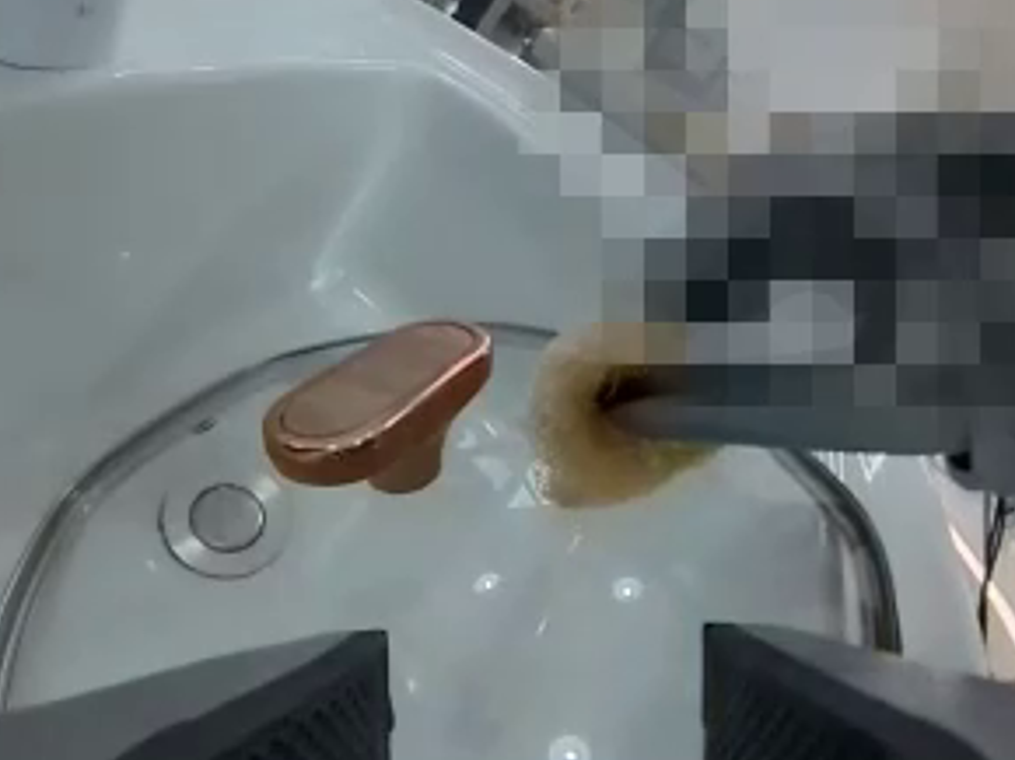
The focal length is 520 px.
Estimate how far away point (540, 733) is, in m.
0.23
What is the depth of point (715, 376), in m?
0.14
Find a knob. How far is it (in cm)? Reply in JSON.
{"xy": [379, 401], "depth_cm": 12.6}
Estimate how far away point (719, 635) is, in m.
0.07
